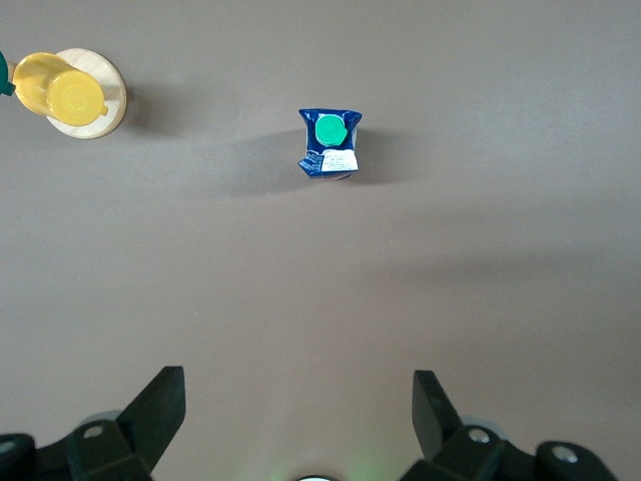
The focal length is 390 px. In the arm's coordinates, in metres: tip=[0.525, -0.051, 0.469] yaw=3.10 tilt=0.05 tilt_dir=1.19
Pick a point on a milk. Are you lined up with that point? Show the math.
Milk: pixel (329, 142)
Spot straight below the gripper: (322, 242)
Error right in the picture ≈ 0.013 m
Error up in the picture ≈ 0.134 m
Picture right, in the arm's axes = (cos(yaw), sin(yaw)) = (cos(3.10), sin(3.10)) = (-0.999, 0.042)
Picture up, in the arm's axes = (-sin(yaw), cos(yaw)) = (-0.042, -0.999)
Move = error right × picture right + error up × picture up = 0.013 × (-0.999, 0.042) + 0.134 × (-0.042, -0.999) = (-0.019, -0.133) m
New position = tip + move = (0.525, -0.051) + (-0.019, -0.133) = (0.506, -0.184) m
Length of the move = √((-0.019)² + (-0.133)²) = 0.134 m
Lined up (within 0.02 m)? 0.134 ≥ 0.02, so no
